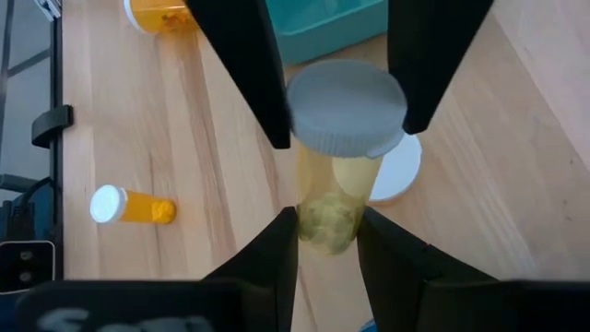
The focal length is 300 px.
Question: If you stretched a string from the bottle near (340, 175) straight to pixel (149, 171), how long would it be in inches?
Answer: 10.0 in

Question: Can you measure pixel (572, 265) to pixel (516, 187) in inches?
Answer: 1.9 in

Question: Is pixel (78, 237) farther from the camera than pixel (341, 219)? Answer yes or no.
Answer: yes

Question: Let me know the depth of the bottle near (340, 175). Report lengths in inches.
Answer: 2.7 in

